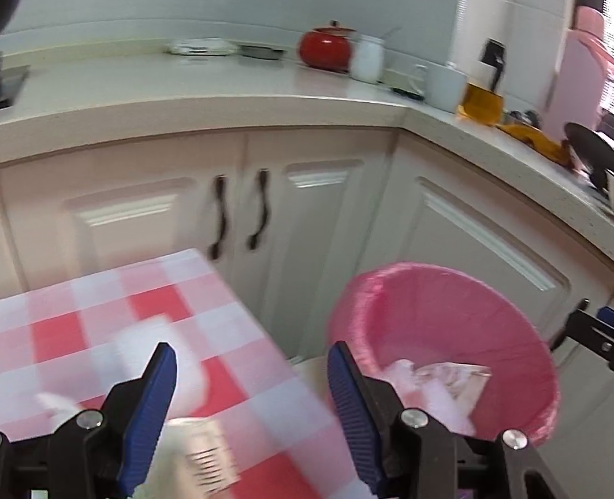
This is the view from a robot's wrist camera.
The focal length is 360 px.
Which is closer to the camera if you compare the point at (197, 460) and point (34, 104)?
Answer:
The point at (197, 460) is closest.
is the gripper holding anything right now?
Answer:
no, its fingers look open with nothing gripped between them.
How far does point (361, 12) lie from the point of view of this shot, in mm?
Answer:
The depth is 805 mm.
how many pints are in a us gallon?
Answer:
8 pints
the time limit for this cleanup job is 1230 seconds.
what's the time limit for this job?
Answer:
1230 seconds
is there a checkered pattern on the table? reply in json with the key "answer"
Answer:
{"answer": "yes"}
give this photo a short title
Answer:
robot gripper in a kitchen
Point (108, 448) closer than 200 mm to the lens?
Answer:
Yep.
